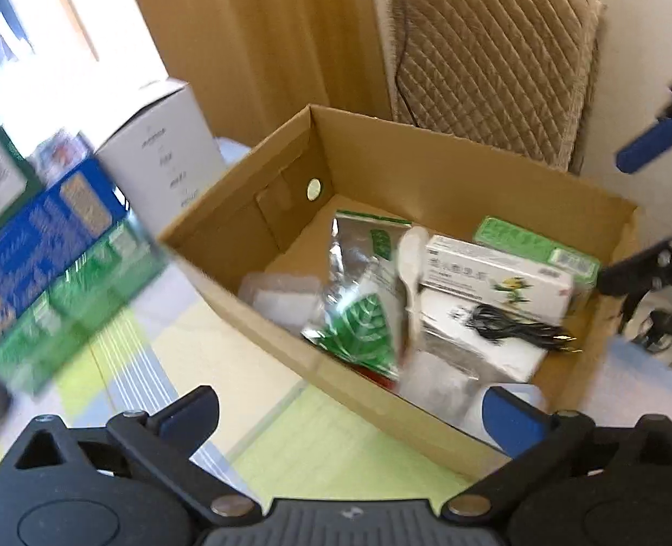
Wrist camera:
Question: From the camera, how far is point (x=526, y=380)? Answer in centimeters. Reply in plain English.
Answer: Point (x=526, y=380) sits about 28.2 centimeters away.

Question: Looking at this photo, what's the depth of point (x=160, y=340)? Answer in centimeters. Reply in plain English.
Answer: It's roughly 42.5 centimeters from the lens.

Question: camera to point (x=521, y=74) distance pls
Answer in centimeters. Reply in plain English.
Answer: It's about 63.4 centimeters away.

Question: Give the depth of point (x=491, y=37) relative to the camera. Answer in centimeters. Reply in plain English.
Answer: Somewhere near 63.2 centimeters.

